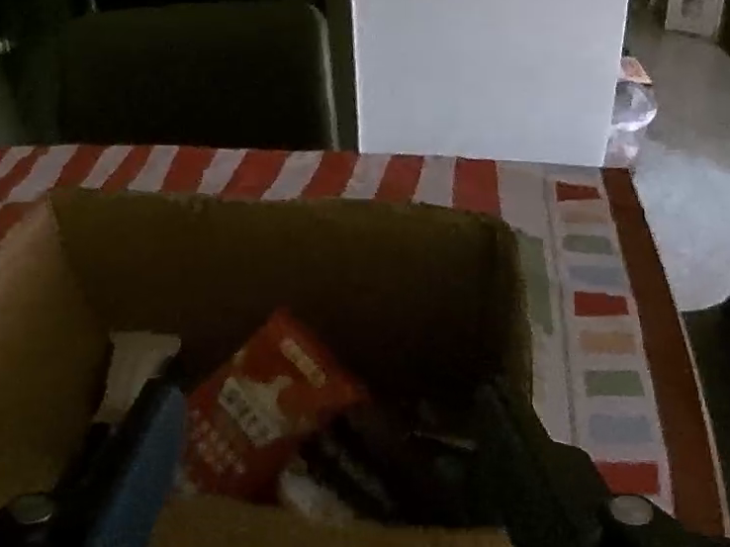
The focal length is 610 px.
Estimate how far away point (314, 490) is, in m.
0.27
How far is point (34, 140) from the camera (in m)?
1.87
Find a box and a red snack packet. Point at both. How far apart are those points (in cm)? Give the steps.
Box: pixel (411, 292), depth ~ 29.0 cm
Red snack packet: pixel (280, 385), depth ~ 28.4 cm
Offset in the image plane ~ 7.7 cm
Depth offset = 29.0 - 28.4 = 0.6 cm
Distance = sqrt(offset in the image plane**2 + depth offset**2) = sqrt(7.7**2 + 0.6**2) = 7.7 cm
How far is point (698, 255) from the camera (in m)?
1.53
